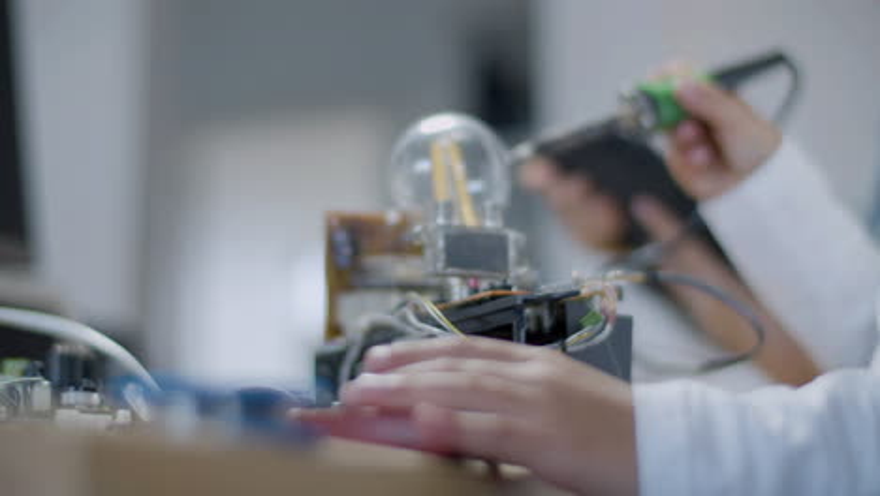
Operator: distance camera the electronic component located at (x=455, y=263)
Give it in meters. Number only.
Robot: 0.335
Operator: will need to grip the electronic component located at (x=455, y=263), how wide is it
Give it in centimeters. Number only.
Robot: 12.0
